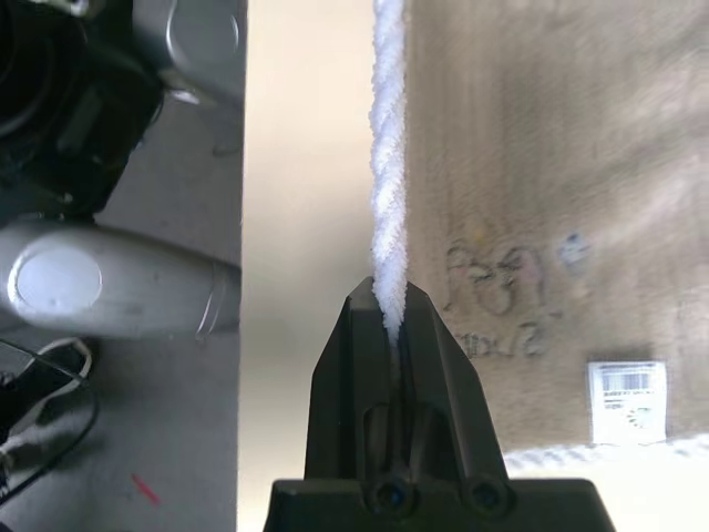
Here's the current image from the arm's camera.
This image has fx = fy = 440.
Could you estimate how much farther the point at 161,451 is from the camera than the point at 297,91?
79.7 centimetres
Could you estimate how much farther the point at 204,361 is from the camera than the point at 423,70?
81.4 centimetres
Could you estimate how much farther the point at 288,100 is from the camera than the point at 587,140?
3.1 centimetres
